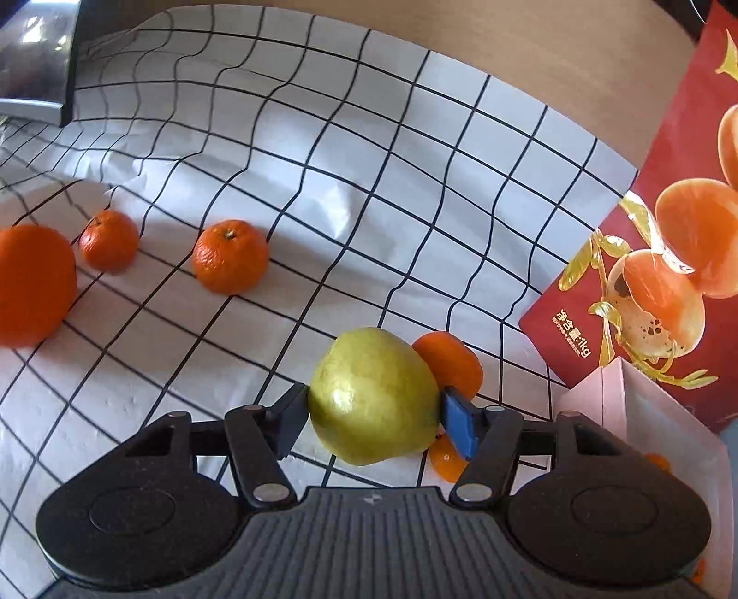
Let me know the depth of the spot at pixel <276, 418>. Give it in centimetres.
From where the picture was taken, the spot at pixel <276, 418> is about 9.7 centimetres away.
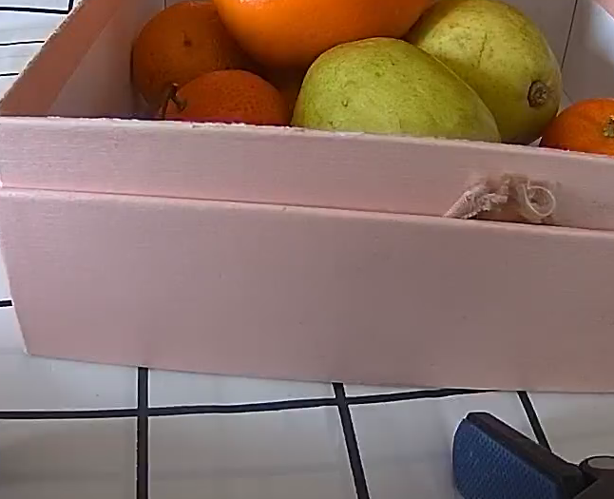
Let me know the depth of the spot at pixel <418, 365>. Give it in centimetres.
From where the picture was taken, the spot at pixel <418, 365> is about 16.9 centimetres away.
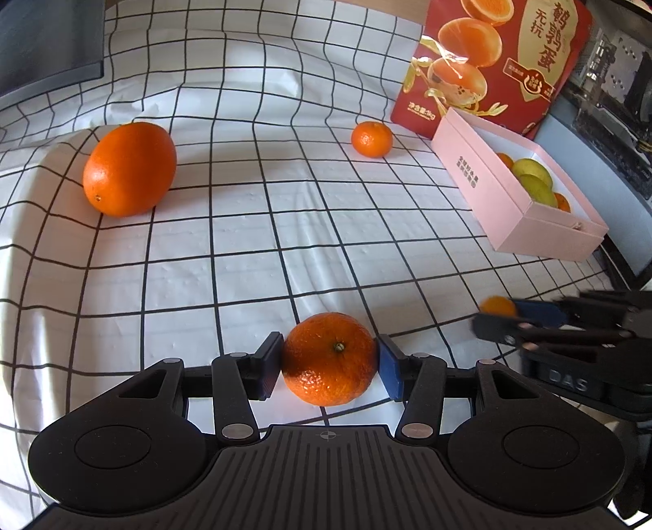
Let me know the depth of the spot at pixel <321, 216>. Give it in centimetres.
From where the picture was taken, the spot at pixel <321, 216> is about 24.5 centimetres away.
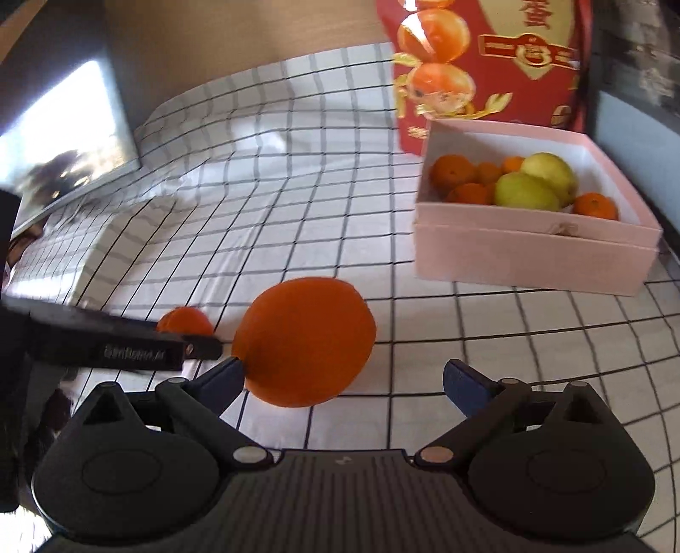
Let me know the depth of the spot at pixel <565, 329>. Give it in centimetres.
From where the picture was taken, the spot at pixel <565, 329> is about 18.3 centimetres away.
